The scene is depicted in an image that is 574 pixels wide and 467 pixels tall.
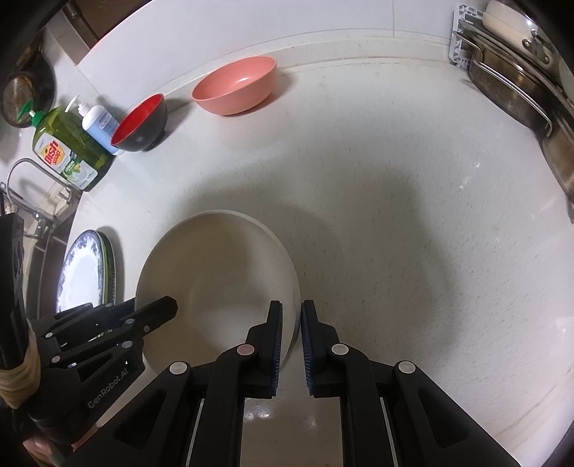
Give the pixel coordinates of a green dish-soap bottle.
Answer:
(68,151)

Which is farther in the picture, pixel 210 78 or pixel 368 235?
pixel 210 78

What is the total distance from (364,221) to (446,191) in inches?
3.48

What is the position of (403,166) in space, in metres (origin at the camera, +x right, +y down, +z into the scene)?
(0.106, -0.076, 0.179)

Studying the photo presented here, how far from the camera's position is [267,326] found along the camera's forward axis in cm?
9.6

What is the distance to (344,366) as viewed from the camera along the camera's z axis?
6.9 centimetres

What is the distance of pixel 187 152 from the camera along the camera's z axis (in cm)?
25.5

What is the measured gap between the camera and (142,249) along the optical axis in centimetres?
21.5

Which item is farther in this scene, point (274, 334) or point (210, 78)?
point (210, 78)

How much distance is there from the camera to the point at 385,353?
0.433 feet

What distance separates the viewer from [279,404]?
5.24 inches

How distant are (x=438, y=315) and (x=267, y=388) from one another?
13.4 centimetres

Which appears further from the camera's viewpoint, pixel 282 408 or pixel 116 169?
pixel 116 169

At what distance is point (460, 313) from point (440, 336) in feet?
0.083

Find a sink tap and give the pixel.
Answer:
(41, 229)

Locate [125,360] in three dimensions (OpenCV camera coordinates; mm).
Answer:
(-82, 56, 76)

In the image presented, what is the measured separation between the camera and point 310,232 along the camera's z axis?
176 millimetres

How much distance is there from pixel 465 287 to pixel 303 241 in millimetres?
139

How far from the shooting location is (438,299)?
13.4 cm
